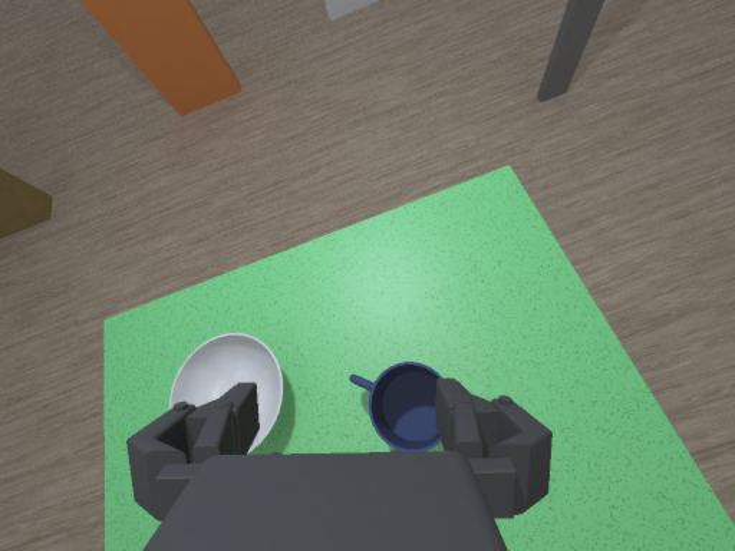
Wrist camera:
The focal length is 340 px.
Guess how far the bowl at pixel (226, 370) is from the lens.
49.9 centimeters

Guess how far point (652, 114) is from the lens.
154.2 centimeters

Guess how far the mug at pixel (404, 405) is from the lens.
44.2 centimeters

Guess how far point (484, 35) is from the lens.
189.4 centimeters

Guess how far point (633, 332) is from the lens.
125.0 centimeters

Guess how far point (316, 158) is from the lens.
180.5 centimeters

